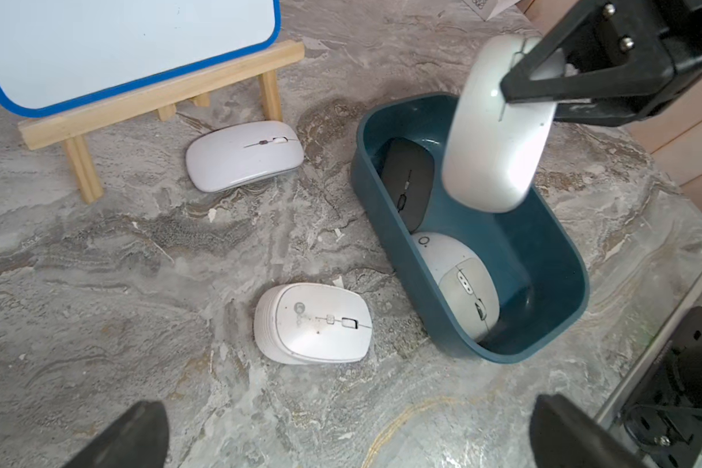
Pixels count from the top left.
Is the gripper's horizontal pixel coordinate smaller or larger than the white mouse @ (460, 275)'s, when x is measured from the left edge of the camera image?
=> smaller
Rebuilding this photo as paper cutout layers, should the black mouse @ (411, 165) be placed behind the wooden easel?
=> yes
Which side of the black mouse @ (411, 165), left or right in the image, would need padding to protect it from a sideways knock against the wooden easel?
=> left
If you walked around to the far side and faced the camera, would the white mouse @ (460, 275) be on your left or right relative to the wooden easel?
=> left
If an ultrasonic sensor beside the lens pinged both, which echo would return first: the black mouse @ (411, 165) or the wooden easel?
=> the wooden easel
